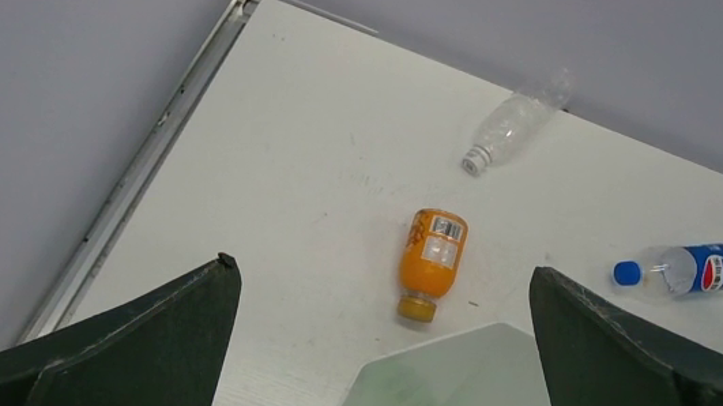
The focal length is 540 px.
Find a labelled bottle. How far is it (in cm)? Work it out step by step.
Location: (665, 273)
Edges: (691, 245), (694, 293)
Size in the image = √((694 − 691)² + (293 − 245)²) = 48 px
Actual size ≈ 6.0 cm
Distance = focal length × actual size ÷ size in the image = 540 × 6.0 ÷ 48 = 67.5 cm
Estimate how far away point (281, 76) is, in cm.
70.4
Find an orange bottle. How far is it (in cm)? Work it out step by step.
Location: (437, 235)
Edges: (412, 319), (445, 211)
Size in the image = √((445 − 412)² + (319 − 211)²) = 113 px
Actual size ≈ 12.1 cm
Distance = focal length × actual size ÷ size in the image = 540 × 12.1 ÷ 113 = 57.8 cm
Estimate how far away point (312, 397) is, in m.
0.53
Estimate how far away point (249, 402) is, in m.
0.51
